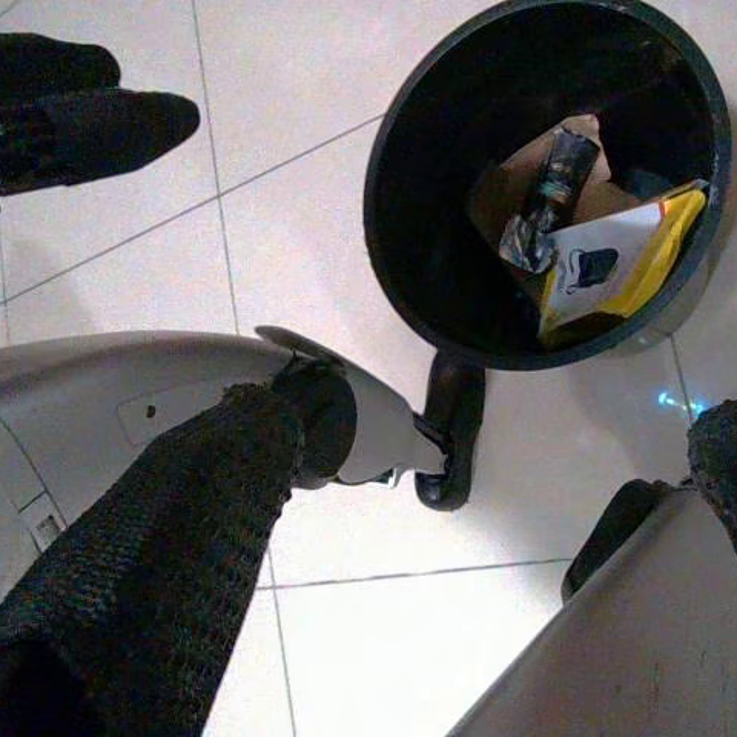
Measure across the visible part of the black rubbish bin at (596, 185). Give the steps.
True span ≈ 25.4 cm
Edge pixels: (366, 185), (727, 185)
Apparent span = 727 − 366 = 361 px
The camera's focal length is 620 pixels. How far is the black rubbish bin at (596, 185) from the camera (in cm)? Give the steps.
Distance from the camera = focal length × true span ÷ apparent span = 620 × 25.4 ÷ 361 = 43.6 cm
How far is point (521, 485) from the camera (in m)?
0.64
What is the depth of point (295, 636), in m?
0.78
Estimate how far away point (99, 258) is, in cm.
98.0
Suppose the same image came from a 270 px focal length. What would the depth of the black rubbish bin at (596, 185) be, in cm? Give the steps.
Distance from the camera = focal length × true span ÷ apparent span = 270 × 25.4 ÷ 361 = 19.0 cm
